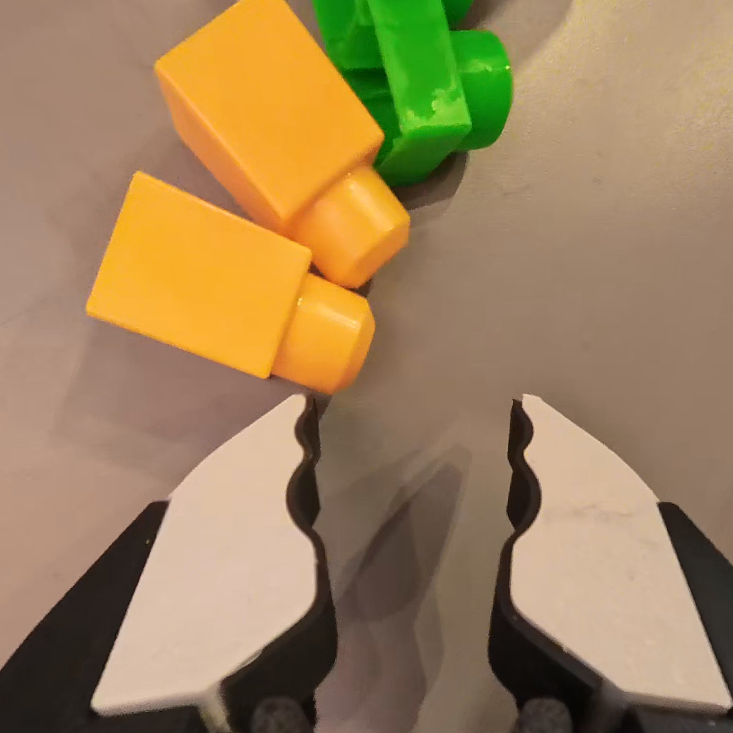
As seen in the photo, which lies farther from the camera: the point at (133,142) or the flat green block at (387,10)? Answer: The point at (133,142)
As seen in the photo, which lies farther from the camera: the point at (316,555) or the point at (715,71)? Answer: The point at (715,71)
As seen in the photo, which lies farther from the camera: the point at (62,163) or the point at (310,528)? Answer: The point at (62,163)
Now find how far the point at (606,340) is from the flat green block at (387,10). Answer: 113mm
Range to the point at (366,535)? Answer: 151mm
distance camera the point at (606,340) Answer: 169mm
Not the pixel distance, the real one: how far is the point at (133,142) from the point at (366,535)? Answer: 124mm
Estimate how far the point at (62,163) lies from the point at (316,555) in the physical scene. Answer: 124mm
